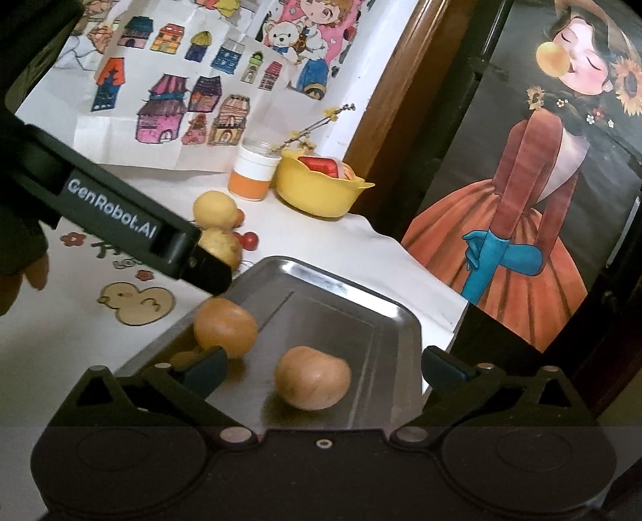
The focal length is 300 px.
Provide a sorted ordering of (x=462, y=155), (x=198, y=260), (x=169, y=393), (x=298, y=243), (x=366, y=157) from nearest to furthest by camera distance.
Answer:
(x=169, y=393) < (x=198, y=260) < (x=298, y=243) < (x=366, y=157) < (x=462, y=155)

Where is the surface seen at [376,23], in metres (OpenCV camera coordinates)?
(0.135, -0.644, 0.551)

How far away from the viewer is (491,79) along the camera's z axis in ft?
2.094

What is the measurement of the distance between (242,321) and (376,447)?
6.97 inches

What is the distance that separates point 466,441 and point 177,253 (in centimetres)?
10.1

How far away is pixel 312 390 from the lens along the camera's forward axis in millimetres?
181

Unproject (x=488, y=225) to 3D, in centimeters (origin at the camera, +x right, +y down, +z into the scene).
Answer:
(47.4, -15.0, 76.6)

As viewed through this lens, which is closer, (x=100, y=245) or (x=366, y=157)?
(x=100, y=245)

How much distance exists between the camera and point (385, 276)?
1.645 ft

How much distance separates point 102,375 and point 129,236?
0.147ft

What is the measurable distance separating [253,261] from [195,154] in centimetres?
24.4

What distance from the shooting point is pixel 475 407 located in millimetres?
64

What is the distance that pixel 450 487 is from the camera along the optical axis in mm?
39

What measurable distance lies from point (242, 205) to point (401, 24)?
0.622 meters

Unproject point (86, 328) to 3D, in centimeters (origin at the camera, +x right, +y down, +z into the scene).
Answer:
(-18.3, 4.0, 17.5)

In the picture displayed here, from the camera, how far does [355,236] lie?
1.998 ft

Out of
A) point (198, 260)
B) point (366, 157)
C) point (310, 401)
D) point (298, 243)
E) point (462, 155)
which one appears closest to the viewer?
point (198, 260)

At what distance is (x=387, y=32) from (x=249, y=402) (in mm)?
837

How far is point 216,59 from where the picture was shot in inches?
14.06

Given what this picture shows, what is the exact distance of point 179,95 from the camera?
13.97 inches

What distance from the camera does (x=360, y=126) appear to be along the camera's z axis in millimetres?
672

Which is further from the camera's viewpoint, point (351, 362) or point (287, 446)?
point (351, 362)

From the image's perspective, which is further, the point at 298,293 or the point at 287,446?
the point at 298,293
